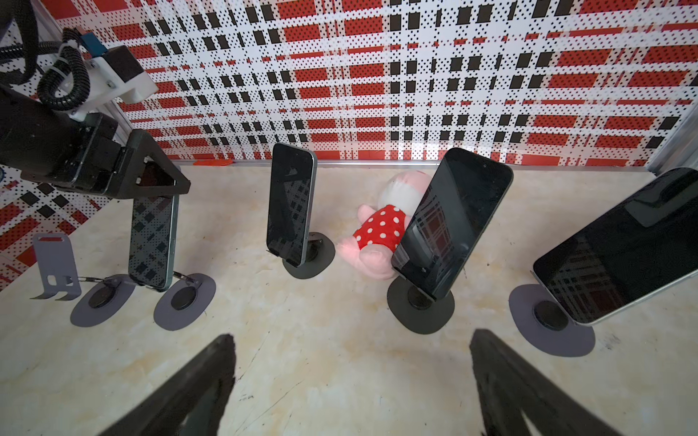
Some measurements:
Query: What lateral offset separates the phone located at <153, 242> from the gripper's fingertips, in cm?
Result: Estimate: 25.2 centimetres left.
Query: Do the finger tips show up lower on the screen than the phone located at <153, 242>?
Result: Yes.
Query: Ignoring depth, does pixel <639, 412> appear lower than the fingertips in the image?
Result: Yes.
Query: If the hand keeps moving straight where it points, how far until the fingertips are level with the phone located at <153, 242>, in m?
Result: 0.202 metres ahead.
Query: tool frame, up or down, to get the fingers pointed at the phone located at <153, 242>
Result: Shift down.
